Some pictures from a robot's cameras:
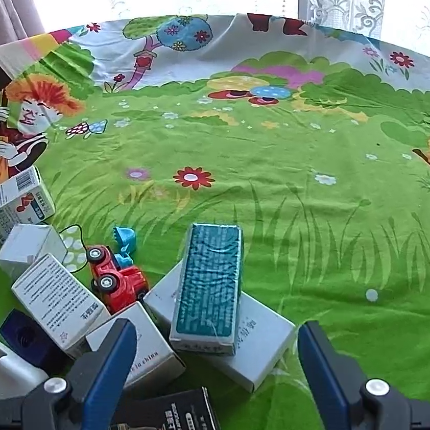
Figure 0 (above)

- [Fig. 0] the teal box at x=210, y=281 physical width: 3.2 centimeters
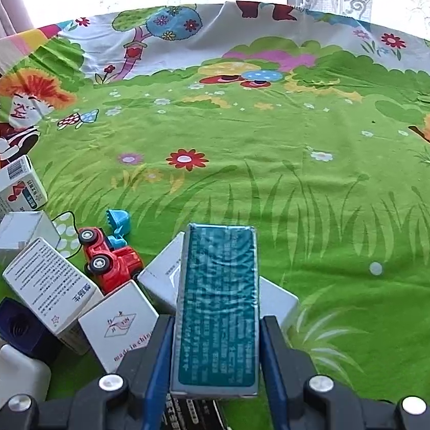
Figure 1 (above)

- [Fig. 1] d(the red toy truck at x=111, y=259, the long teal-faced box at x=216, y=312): 10.3 centimeters
